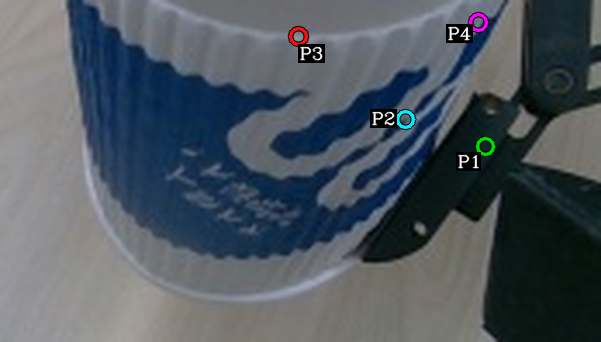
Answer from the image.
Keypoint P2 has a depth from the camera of 4.0 inches.
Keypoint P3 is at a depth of 3.2 inches.
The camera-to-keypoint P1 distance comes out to 6.1 inches.
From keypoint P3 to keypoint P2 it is 1.0 inches.
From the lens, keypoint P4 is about 3.7 inches away.
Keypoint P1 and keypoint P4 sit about 2.5 inches from each other.
